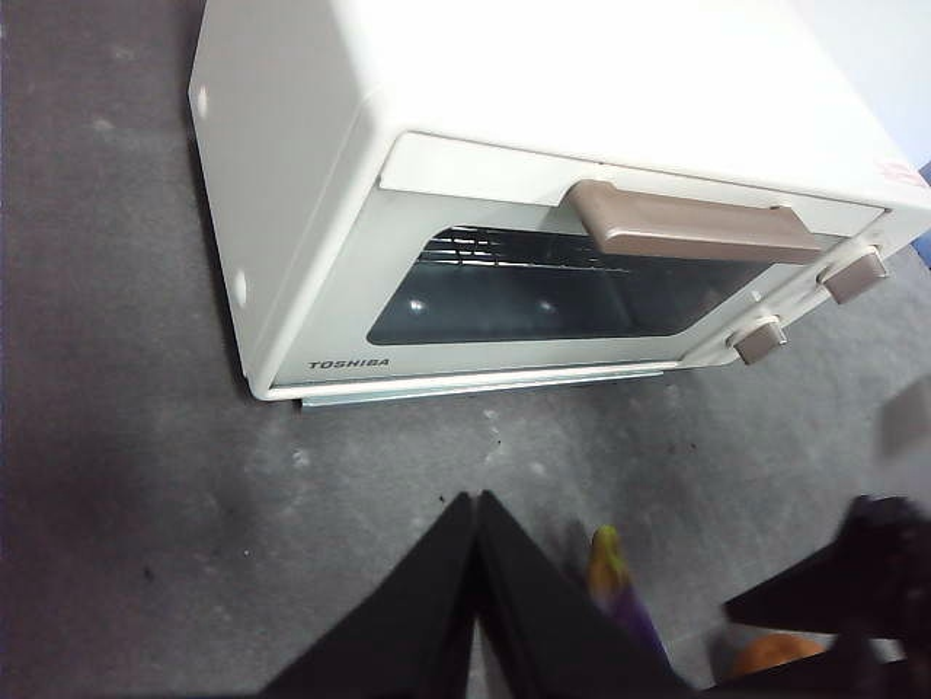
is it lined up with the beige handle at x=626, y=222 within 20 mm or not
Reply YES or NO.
NO.
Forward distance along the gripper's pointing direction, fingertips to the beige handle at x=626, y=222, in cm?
12.9
